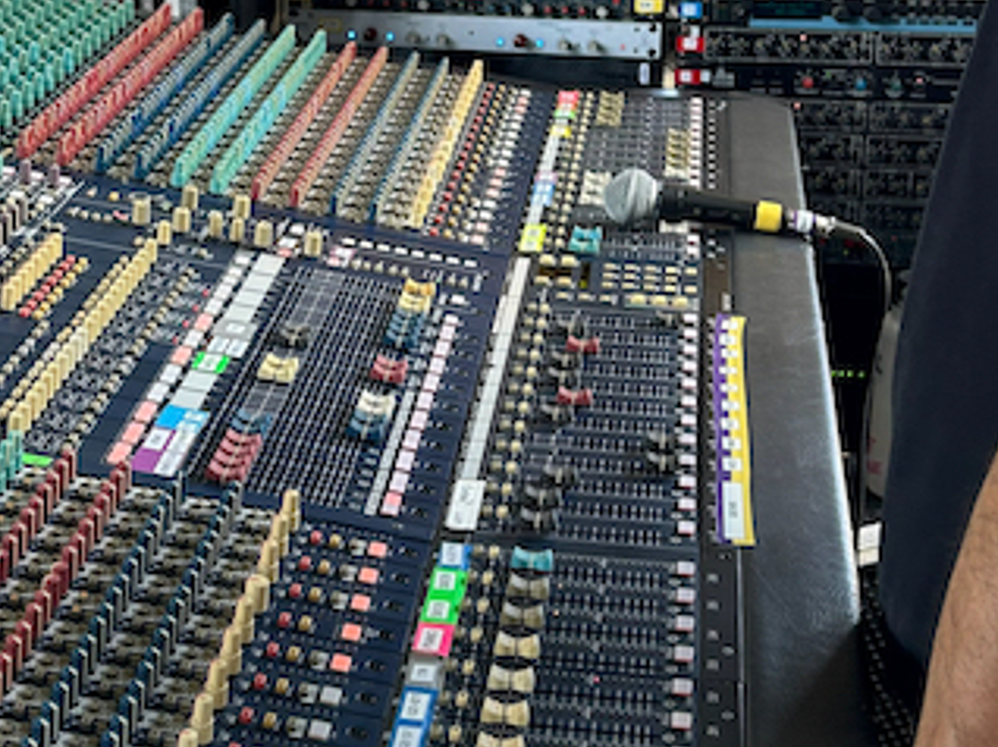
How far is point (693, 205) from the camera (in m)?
2.041
